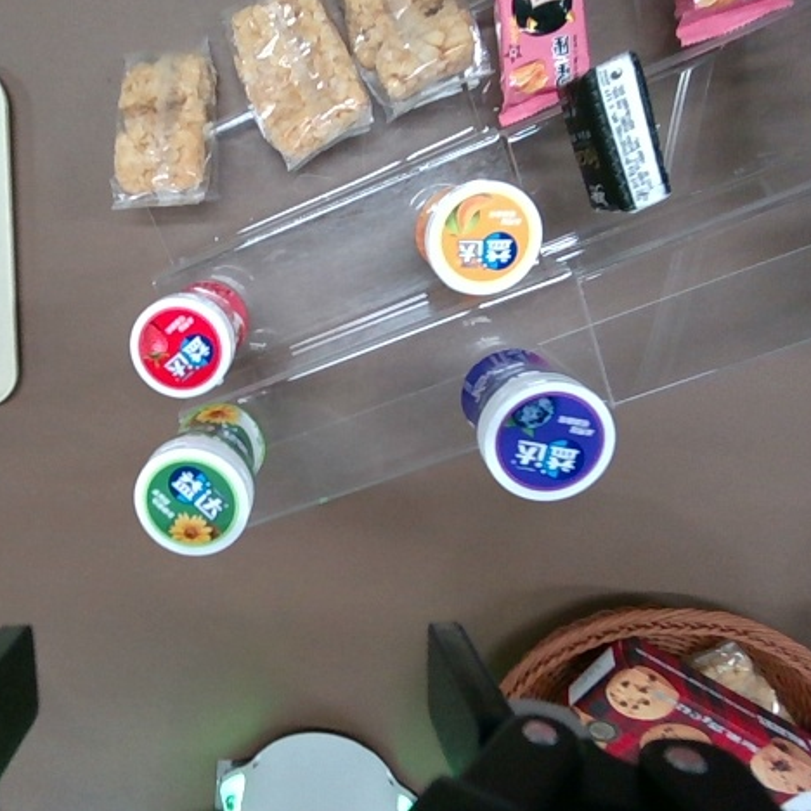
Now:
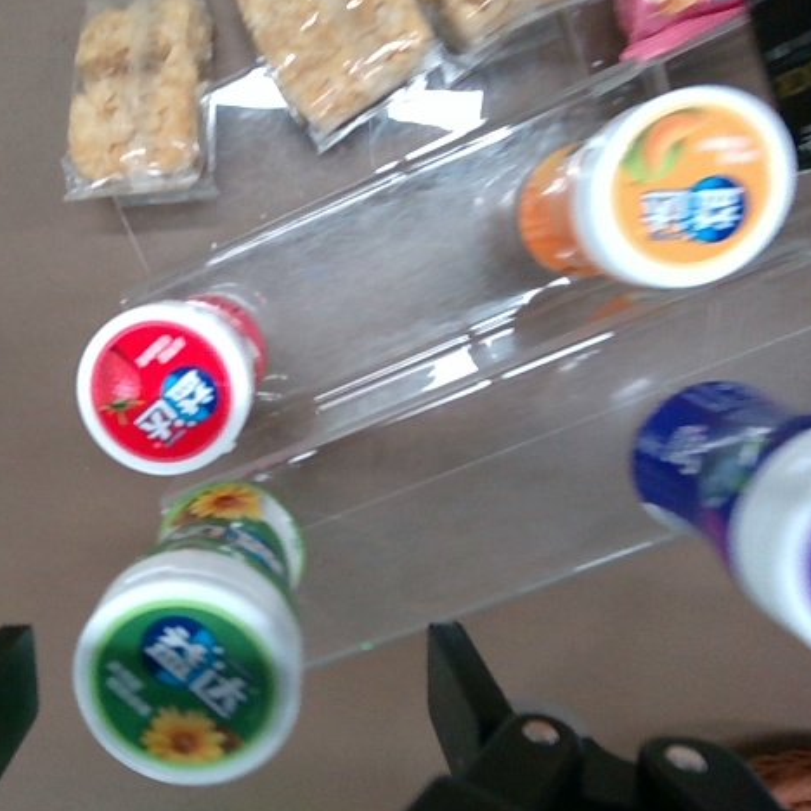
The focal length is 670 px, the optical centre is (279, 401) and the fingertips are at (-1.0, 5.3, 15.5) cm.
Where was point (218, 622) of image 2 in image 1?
[209, 470]
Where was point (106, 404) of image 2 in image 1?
[147, 355]
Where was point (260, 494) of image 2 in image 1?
[239, 411]
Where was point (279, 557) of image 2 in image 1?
[247, 446]
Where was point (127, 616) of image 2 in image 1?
[162, 466]
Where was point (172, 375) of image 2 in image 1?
[186, 339]
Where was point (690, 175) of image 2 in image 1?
[484, 231]
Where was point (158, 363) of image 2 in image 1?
[178, 331]
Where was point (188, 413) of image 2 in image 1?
[195, 361]
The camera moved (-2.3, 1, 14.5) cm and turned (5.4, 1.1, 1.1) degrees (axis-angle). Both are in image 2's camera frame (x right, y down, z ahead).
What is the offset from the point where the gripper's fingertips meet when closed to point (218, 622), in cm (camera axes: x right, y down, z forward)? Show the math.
Same point in image 1: (209, 470)
Lens distortion: small
With the camera's turn undone = (209, 470) rotated by (-5.4, -1.1, -1.1) degrees = (197, 536)
Disparity in y = 536 − 622 = -86 px
Pixels from centre = 536 − 401 = 135 px
Depth = (focal length × move down − pixels from centre × move ahead) / disparity = (670 × 1 − 135 × 14.5) / (-86) = (670 − 1957.5) / (-86) = -1287.5 / (-86) = 15.0 cm
Right of the camera = (x − centre x) × depth / focal length = (218 − 279) × 15.0 / 670 = -1.4 cm
Down from the camera = (y − centre y) × depth / focal length = (622 − 401) × 15.0 / 670 = 4.9 cm
From the fingertips = (right, down, depth) − fingertips = (-1.4, 4.9, 15.0) − (-1.0, 5.3, 15.5) = (-0.4, -0.4, -0.5) cm
Between the fingers? yes
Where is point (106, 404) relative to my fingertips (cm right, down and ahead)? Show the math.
Same point in image 1: (147, 355)
Lens distortion: small
With the camera's turn undone = (147, 355) rotated by (-5.4, -1.1, -1.1) degrees = (134, 421)
Disparity in x = 134 − 106 = 28 px
Pixels from centre = 134 − 279 = -145 px
Depth = (focal length × move right − pixels from centre × move ahead) / disparity = (670 × (-2.3) − (-145) × 14.5) / 28 = (-1541 − (-2102.5)) / 28 = 561.5 / 28 = 20.1 cm
Right of the camera = (x − centre x) × depth / focal length = (106 − 279) × 20.1 / 670 = -5.2 cm
Down from the camera = (y − centre y) × depth / focal length = (404 − 401) × 20.1 / 670 = 0.1 cm
From the fingertips = (right, down, depth) − fingertips = (-5.2, 0.1, 20.1) − (-1.0, 5.3, 15.5) = (-4.2, -5.2, 4.6) cm
Between the fingers? no
